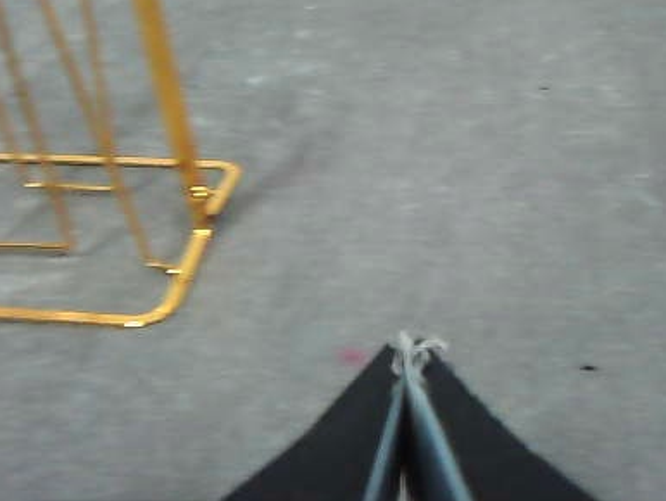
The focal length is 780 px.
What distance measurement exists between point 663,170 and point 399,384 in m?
0.322

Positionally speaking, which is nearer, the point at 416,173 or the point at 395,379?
the point at 395,379

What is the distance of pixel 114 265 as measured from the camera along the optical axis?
359mm

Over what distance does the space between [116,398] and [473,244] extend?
0.161 m

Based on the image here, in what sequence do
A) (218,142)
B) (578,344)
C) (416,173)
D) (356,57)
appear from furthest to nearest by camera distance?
(356,57) > (218,142) > (416,173) > (578,344)

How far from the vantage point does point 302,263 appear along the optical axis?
34.9cm

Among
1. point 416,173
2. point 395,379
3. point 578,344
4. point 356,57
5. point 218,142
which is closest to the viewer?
point 395,379

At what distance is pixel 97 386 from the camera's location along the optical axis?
0.300 m

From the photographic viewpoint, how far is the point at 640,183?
376 millimetres

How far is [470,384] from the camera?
28.3cm

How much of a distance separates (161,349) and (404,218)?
0.127 m

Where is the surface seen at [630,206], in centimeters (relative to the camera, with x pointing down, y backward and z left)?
(-2.1, -36.2, -14.3)

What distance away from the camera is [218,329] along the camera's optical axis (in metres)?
0.319

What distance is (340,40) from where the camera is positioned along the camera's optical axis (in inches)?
21.79

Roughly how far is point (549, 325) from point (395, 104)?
0.208 metres

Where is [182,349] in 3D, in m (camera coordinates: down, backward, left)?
(0.038, -0.312, 0.058)

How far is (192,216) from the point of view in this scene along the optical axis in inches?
14.38

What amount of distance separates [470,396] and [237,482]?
0.167 meters

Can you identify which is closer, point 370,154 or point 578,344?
point 578,344

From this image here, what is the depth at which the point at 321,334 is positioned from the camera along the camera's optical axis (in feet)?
1.024

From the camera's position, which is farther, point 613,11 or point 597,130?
point 613,11

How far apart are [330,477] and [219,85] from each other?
443mm

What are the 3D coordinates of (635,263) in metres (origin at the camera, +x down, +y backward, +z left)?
(0.006, -0.328, -0.131)
